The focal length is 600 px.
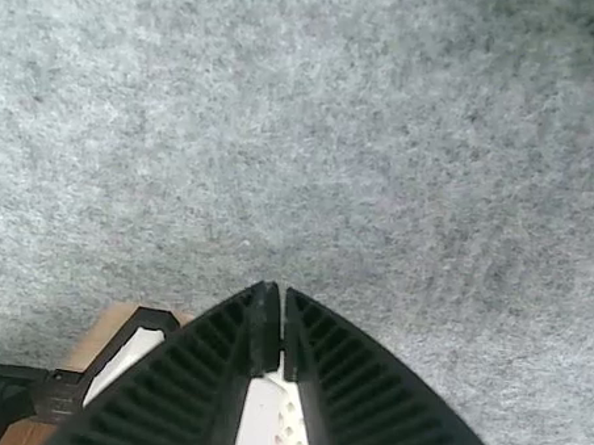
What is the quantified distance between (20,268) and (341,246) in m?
0.13

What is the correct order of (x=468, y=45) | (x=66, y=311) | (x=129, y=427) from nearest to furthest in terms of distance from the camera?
(x=129, y=427) → (x=468, y=45) → (x=66, y=311)

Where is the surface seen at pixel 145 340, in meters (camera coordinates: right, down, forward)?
(-0.061, 0.047, 0.241)

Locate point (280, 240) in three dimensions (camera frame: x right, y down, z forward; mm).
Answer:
(-6, 6, 208)

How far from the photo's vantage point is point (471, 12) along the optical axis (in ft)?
0.50

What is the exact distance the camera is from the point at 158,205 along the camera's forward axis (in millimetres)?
206

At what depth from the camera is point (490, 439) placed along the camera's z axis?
26.4 centimetres

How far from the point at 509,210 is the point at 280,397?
117mm

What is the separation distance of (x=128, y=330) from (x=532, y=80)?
0.586 ft

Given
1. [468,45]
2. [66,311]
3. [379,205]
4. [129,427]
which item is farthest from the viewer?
[66,311]

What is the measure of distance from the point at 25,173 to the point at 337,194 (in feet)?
0.35

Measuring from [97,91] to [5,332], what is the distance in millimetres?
136

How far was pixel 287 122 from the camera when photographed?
179 millimetres

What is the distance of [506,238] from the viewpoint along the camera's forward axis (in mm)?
196

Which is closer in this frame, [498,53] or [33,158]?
[498,53]

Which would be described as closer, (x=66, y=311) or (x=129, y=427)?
(x=129, y=427)

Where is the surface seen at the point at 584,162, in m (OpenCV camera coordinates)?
(0.085, -0.018, 0.175)

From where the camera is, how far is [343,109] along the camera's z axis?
0.570ft

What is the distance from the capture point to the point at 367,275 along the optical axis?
213mm

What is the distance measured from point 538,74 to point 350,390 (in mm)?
108

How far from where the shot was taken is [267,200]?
0.649ft

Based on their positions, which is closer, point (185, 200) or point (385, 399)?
point (385, 399)

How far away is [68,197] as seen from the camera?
209mm
